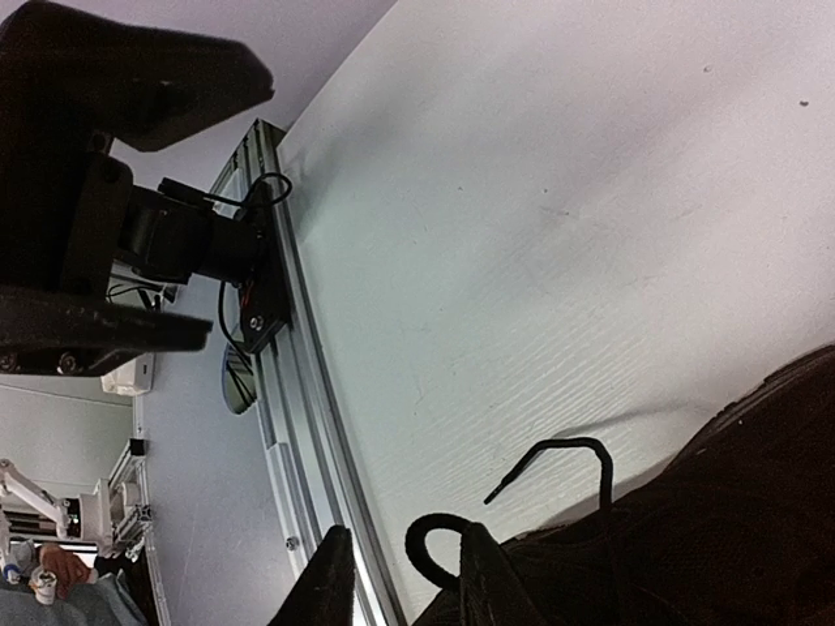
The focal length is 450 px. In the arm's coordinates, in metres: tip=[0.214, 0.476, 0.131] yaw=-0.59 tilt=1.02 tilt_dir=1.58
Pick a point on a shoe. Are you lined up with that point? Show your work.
Shoe: pixel (723, 541)
Where the gripper would land, going straight down: (603, 487)
Offset right in the picture ~ 0.061 m
Offset up in the picture ~ -0.012 m
Picture right, in the arm's axes = (cos(yaw), sin(yaw)) = (cos(-0.59), sin(-0.59)) = (0.831, -0.556)
Picture up, in the arm's axes = (-sin(yaw), cos(yaw)) = (0.556, 0.831)
Move = offset right * picture right + offset up * picture up = 0.061 * (0.831, -0.556) + (-0.012) * (0.556, 0.831) = (0.044, -0.044) m
Goal = tip + move = (0.214, 0.476) + (0.044, -0.044) = (0.258, 0.432) m
Length of the move = sqrt(0.044**2 + (-0.044)**2) = 0.062 m
Lined up (within 0.02 m)? 0.062 >= 0.02, so no
